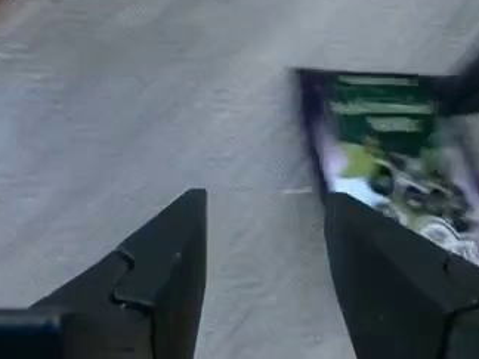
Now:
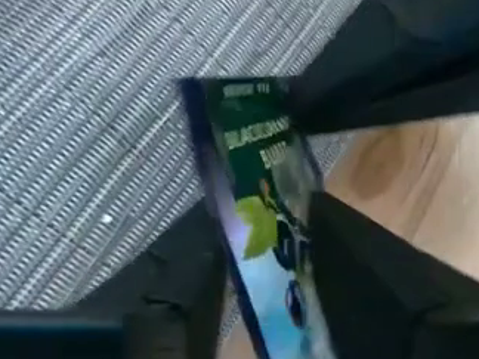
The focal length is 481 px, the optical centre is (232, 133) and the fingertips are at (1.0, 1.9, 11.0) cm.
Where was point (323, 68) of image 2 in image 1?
[465, 60]
